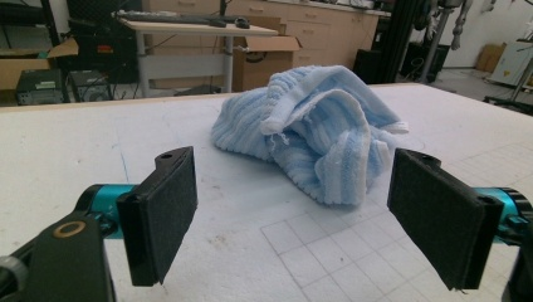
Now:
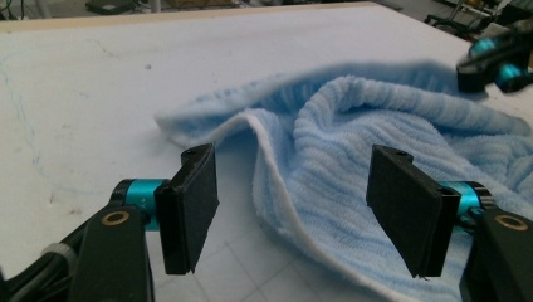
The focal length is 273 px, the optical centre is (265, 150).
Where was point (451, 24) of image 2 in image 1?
[514, 104]
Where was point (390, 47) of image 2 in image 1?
[431, 113]
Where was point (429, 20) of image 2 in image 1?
[487, 101]
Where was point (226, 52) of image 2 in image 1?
hidden
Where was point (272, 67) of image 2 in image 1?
hidden
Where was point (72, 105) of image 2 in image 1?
[204, 138]
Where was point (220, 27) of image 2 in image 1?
hidden
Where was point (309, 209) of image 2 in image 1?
[361, 190]
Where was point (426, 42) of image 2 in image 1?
[468, 110]
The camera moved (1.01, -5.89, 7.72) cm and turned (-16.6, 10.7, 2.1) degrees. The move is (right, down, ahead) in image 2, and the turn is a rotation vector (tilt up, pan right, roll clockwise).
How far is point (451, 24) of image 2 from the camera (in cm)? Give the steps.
In image 1: (514, 104)
Lens distortion: small
Without the rotation = (514, 104) rotated by (16.6, -10.7, -2.1) degrees = (448, 21)
Shift in x = 448 - 451 = -3 px, too small to triangulate
Depth by eye: about 285.2 cm
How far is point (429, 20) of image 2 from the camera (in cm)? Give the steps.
In image 1: (487, 101)
Lens distortion: small
Without the rotation = (487, 101) rotated by (16.6, -10.7, -2.1) degrees = (426, 17)
Shift in x = 426 - 429 = -3 px, too small to triangulate
Depth by eye: about 299.9 cm
